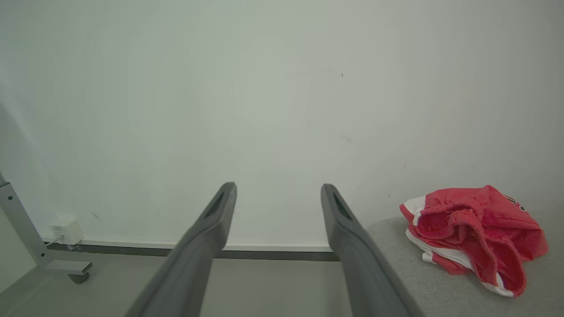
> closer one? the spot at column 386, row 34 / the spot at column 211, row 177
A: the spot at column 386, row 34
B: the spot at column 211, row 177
A
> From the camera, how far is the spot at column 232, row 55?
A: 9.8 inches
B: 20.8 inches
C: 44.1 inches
B
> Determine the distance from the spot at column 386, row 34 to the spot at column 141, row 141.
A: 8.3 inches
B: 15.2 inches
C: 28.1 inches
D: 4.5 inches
C
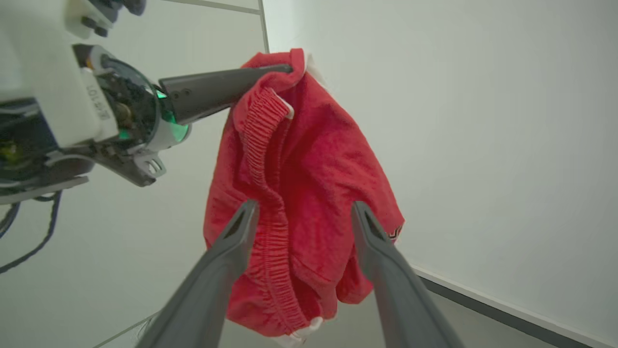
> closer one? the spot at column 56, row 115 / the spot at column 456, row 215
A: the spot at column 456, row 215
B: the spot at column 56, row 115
B
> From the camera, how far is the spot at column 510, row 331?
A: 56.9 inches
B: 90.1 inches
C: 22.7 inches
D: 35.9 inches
C
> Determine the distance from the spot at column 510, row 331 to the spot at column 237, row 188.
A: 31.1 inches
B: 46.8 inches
A
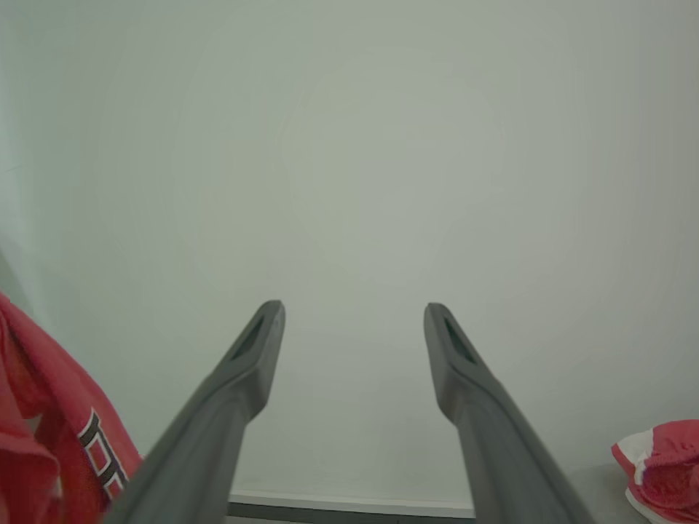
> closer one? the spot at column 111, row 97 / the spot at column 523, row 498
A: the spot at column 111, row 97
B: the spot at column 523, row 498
B
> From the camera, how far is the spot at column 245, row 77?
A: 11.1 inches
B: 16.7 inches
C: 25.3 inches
C
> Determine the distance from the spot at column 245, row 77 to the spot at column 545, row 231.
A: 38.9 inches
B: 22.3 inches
B
